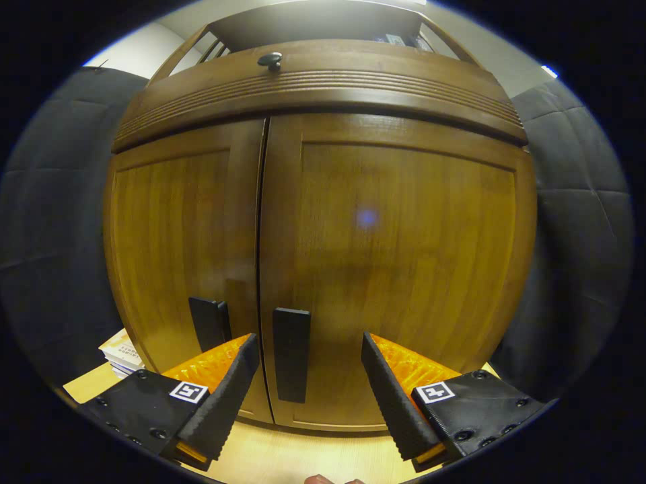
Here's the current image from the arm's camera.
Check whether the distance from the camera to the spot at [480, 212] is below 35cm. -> yes
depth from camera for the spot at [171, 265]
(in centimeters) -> 19.5cm
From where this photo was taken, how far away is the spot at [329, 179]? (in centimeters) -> 16.7cm
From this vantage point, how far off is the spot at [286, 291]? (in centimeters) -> 18.4cm
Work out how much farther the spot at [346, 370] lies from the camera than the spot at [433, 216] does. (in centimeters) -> 3.2cm
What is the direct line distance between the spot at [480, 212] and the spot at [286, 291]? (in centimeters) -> 19.3cm
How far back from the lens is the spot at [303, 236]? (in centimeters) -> 17.6cm
